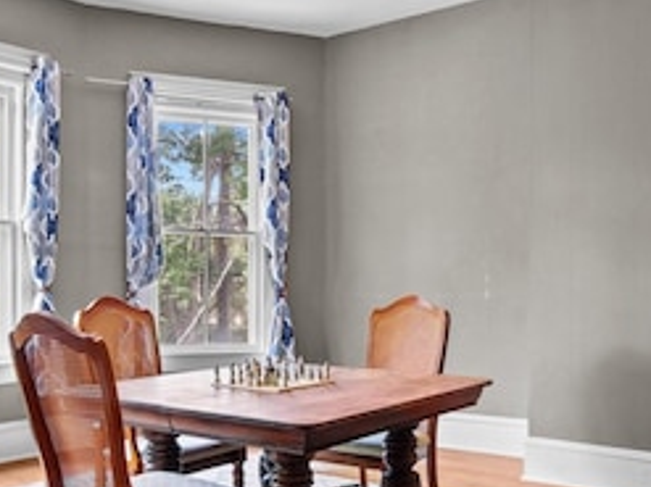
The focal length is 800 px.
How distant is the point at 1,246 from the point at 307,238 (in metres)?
2.21

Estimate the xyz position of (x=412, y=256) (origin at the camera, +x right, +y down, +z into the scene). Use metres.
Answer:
(0.63, 0.11, 5.80)

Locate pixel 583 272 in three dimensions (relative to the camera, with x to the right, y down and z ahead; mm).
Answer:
(1437, 172, 4428)

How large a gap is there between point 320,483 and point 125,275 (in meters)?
2.09

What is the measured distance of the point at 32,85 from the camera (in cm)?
522

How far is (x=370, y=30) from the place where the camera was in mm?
6141

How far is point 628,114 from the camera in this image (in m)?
4.33

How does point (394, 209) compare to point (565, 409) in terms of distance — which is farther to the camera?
point (394, 209)

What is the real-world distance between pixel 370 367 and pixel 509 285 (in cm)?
173

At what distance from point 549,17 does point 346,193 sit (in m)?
2.11

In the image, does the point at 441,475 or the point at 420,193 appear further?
the point at 420,193

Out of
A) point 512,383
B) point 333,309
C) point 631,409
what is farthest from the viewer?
point 333,309

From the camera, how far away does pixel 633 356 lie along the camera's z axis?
421 cm

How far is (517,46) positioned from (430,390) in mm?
3114

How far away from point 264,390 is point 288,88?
3653mm

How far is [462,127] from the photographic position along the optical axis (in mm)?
5608

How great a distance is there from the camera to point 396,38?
599 centimetres

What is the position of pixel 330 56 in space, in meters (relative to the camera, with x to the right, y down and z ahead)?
(0.05, -1.44, 6.38)

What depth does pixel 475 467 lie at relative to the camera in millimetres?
4842

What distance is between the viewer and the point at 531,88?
4.92 m

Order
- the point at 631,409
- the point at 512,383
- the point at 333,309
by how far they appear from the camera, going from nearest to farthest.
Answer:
the point at 631,409, the point at 512,383, the point at 333,309

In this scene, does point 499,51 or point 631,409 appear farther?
point 499,51

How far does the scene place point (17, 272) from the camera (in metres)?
5.20
